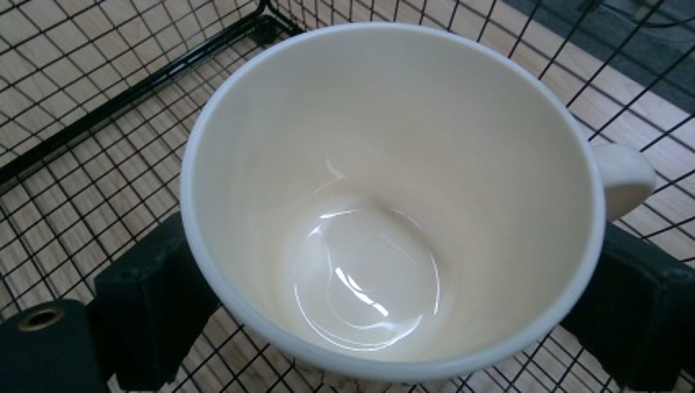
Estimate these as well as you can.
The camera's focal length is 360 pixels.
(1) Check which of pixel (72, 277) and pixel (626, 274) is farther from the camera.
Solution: pixel (72, 277)
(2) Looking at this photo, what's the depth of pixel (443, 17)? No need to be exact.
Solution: roughly 23 cm
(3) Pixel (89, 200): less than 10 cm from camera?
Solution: no
